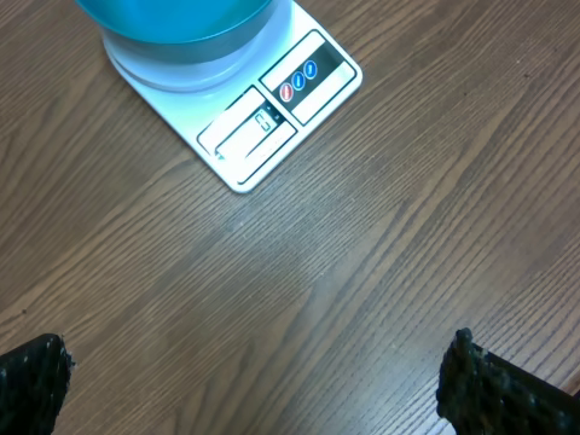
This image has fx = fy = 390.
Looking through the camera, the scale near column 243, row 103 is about 330 mm away.
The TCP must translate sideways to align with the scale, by 14 mm left.
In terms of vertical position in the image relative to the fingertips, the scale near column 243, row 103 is further up.
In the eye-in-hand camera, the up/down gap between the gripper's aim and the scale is 14 mm up.
